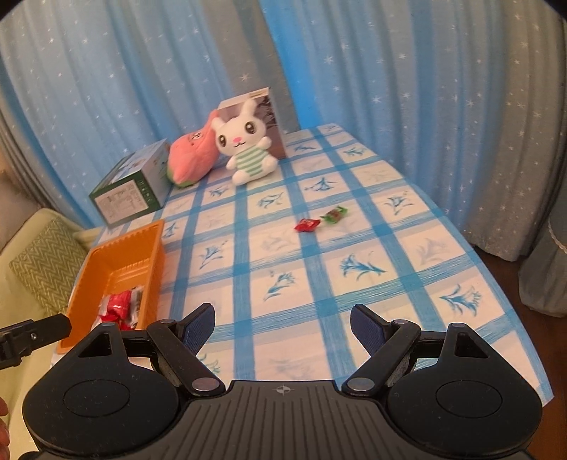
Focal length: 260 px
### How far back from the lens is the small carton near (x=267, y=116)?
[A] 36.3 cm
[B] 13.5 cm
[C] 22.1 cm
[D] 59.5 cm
D

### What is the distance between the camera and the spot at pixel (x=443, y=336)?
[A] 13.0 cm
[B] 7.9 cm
B

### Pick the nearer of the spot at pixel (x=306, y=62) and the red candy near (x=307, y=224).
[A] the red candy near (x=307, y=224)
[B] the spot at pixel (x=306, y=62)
A

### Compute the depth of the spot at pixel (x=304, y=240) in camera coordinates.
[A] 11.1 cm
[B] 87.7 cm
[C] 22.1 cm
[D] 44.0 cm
D

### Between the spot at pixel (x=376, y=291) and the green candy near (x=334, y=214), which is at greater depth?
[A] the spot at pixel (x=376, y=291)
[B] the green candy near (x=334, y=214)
B

